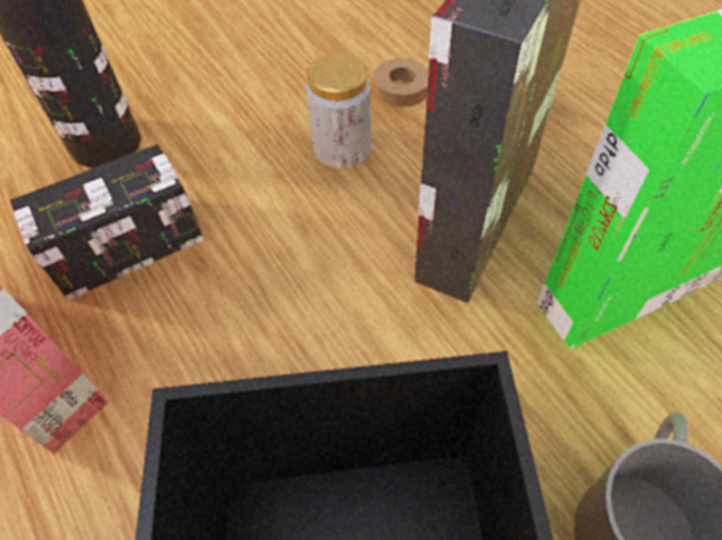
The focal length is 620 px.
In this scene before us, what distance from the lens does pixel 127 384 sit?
541 mm

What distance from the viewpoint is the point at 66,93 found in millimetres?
600

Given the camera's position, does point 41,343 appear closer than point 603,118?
Yes

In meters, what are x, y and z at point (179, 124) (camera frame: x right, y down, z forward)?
(-0.205, -0.166, 0.718)

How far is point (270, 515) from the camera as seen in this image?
0.47 m

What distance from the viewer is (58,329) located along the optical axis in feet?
1.88

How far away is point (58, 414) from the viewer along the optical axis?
0.49m

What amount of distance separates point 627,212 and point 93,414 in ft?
1.44

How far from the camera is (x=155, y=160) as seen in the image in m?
0.58

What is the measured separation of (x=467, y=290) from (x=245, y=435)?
24.2cm

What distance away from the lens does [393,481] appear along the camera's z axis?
1.583 feet

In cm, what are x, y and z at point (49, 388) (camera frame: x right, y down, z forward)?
(-22.1, 8.5, 46.6)

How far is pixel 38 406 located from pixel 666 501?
47.0 centimetres

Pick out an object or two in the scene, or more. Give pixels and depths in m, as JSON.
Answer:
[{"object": "mug", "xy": [663, 522], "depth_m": 0.455}, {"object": "box", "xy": [107, 221], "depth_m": 0.544}, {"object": "jar", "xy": [339, 110], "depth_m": 0.598}]

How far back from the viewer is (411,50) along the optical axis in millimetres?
786

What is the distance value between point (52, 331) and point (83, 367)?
0.166ft
